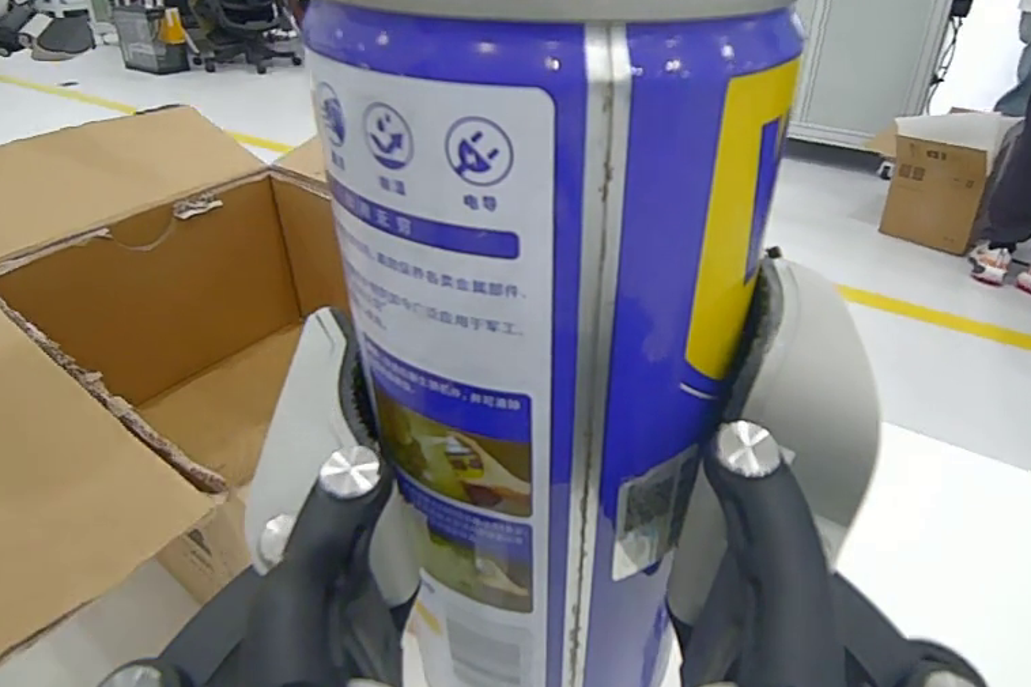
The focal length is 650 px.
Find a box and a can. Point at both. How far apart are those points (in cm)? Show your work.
Box: pixel (947, 155), depth: about 208.9 cm
Can: pixel (554, 71), depth: about 6.3 cm
Difference in the image plane: about 133.5 cm
Depth difference = 208.9 - 6.3 = 202.6 cm
Straight-line distance = sqrt(difference in the image plane^2 + depth difference^2) = sqrt(133.5^2 + 202.6^2) = 242.6 cm
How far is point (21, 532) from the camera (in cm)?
23.8
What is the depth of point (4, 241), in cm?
42.0
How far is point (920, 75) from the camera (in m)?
2.64
